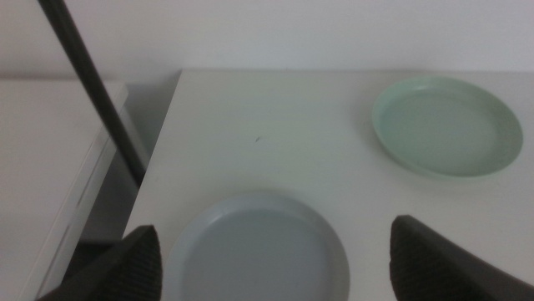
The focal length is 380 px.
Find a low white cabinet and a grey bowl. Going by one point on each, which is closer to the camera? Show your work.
Low white cabinet: pixel (50, 167), depth ≈ 51.4 cm
Grey bowl: pixel (259, 246), depth ≈ 42.3 cm
Compare the depths: 42.3 < 51.4
Closer to the camera: grey bowl
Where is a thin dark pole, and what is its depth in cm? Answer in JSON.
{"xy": [92, 92], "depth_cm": 41.1}
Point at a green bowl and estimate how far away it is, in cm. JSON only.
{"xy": [447, 125], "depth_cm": 53.5}
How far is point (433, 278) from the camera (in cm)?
9.3
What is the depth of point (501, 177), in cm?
47.0
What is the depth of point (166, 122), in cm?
57.2
